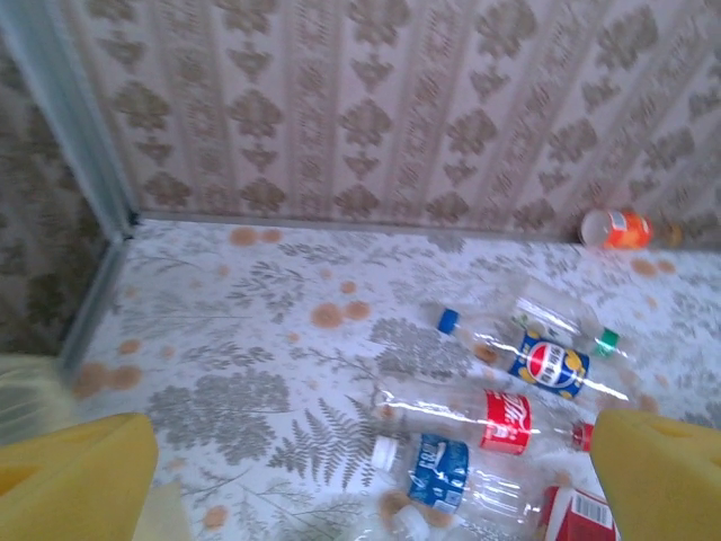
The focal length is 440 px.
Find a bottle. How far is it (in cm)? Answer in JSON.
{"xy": [491, 419], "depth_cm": 43.7}
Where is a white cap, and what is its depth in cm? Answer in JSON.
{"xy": [386, 445], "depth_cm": 42.6}
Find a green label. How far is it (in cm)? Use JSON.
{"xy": [606, 343], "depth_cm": 52.6}
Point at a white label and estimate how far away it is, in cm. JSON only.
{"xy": [592, 510], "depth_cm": 38.8}
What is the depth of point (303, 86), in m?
0.529
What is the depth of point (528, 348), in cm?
49.6
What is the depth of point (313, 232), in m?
0.658
